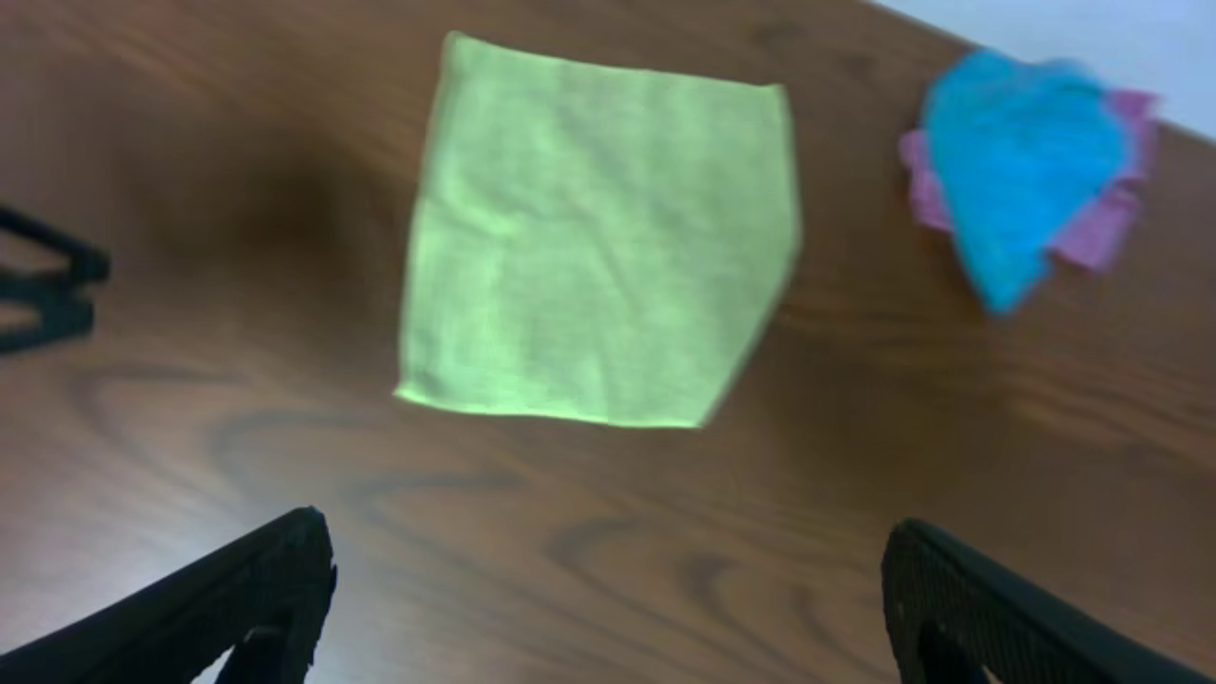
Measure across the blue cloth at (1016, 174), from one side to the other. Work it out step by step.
Physical size ≈ 15.1 cm
Edge pixels: (926, 108), (1073, 216)
Size in the image = √((1073 − 926)² + (216 − 108)²) = 182 px
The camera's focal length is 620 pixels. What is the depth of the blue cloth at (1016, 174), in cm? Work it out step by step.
Depth = focal length × physical size / size in the image = 620 × 15.1 / 182 = 51.4 cm
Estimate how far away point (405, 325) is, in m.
0.439
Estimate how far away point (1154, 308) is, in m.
0.532
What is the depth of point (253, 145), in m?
0.460
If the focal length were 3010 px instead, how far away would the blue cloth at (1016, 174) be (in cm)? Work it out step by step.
Depth = focal length × physical size / size in the image = 3010 × 15.1 / 182 = 249.7 cm
